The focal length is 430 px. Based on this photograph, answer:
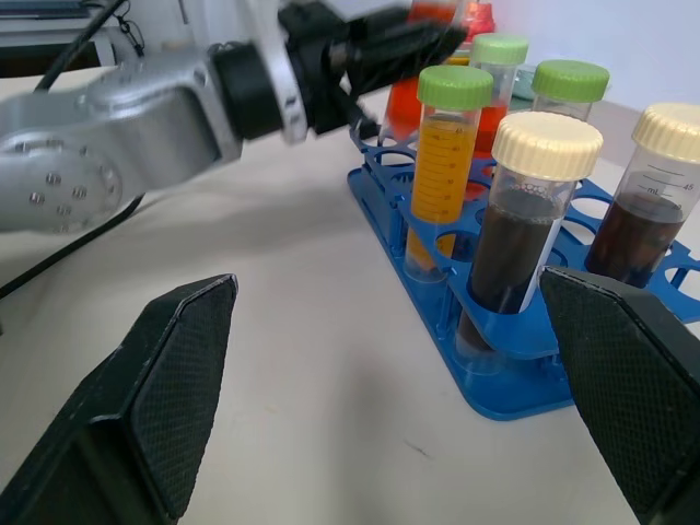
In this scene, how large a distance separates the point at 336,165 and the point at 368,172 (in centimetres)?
8.7

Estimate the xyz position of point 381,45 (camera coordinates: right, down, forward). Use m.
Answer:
(0.018, -0.105, 0.209)

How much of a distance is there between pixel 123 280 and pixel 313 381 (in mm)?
130

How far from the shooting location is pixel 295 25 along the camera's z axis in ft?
0.66

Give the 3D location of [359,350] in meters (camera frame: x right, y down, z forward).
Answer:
(0.007, 0.043, 0.207)

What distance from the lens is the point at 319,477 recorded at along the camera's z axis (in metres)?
0.16

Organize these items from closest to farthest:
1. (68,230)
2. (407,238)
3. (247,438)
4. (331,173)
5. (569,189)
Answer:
(569,189), (247,438), (68,230), (407,238), (331,173)

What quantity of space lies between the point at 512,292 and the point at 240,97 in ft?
0.49

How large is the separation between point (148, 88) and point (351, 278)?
0.14 m

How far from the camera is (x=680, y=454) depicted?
0.193ft

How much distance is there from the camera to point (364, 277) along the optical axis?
0.836 feet

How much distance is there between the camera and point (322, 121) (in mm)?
227

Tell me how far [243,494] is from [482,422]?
9.8 centimetres

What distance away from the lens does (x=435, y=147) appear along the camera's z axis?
202mm

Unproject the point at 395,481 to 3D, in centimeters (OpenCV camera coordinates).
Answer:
(1.8, 8.0, 15.6)

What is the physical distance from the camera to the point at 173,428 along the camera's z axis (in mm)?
66

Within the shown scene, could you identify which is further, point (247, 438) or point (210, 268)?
point (210, 268)

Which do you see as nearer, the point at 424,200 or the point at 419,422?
the point at 419,422

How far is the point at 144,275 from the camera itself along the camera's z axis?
24.7 centimetres

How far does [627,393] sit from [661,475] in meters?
0.01

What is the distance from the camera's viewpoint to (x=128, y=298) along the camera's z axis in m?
0.23

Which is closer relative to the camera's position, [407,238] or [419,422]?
[419,422]

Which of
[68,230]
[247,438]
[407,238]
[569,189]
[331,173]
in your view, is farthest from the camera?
[331,173]
